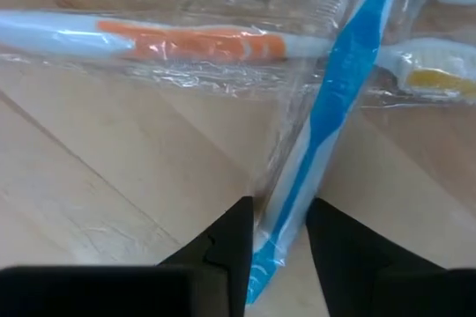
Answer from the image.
**Question:** Is the wrapped orange-and-white toothbrush at <167, 40> inside 3 cm of the manipulator's finger tips? Return a boolean.
**Answer:** false

**Question:** How far sideways must you move the gripper to be aligned with the wrapped blue toothbrush at <346, 98>? Answer in centimeters.
**Answer:** right by 1.7 cm

**Question:** In the image seen by the wrist camera, must the arm shift upward or downward to aim at the wrapped blue toothbrush at <346, 98>?
**Answer:** up

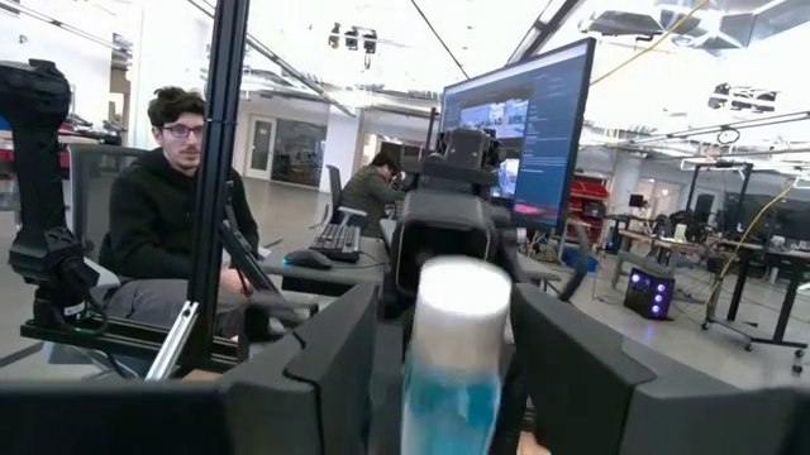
**Question:** How far sideways must you move the gripper to be aligned with the cap at <462, 297>? Answer in centimeters.
**Answer:** right by 0.3 cm

